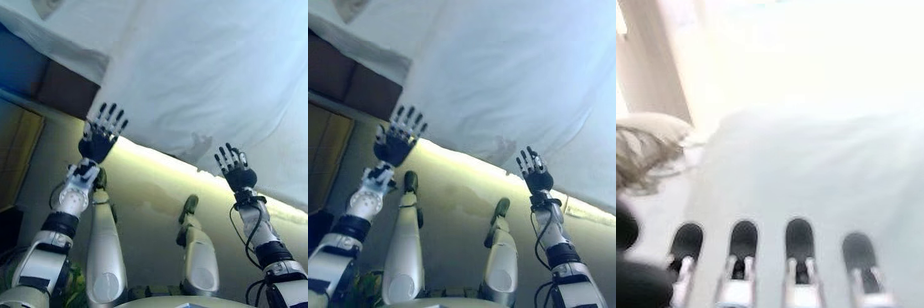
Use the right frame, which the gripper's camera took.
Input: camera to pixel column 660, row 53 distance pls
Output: 285.1 centimeters
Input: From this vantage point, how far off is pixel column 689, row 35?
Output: 308.2 centimeters
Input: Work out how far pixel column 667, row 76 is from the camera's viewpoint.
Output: 290.9 centimeters
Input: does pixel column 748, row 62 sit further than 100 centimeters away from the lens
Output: yes
